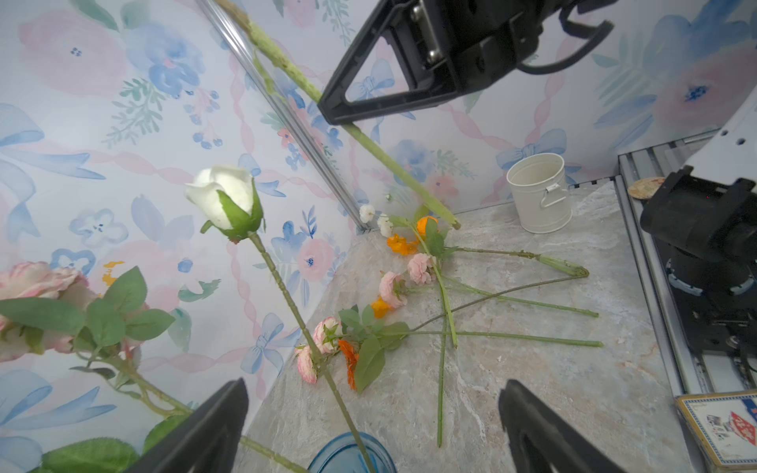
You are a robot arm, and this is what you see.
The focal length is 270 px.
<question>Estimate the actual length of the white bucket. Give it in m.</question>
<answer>Approximately 0.145 metres</answer>
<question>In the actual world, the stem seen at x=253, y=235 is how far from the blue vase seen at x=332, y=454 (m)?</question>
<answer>Approximately 0.193 metres</answer>
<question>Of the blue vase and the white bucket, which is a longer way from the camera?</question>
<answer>The white bucket</answer>
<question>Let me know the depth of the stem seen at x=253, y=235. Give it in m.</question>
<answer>Approximately 0.229 metres</answer>
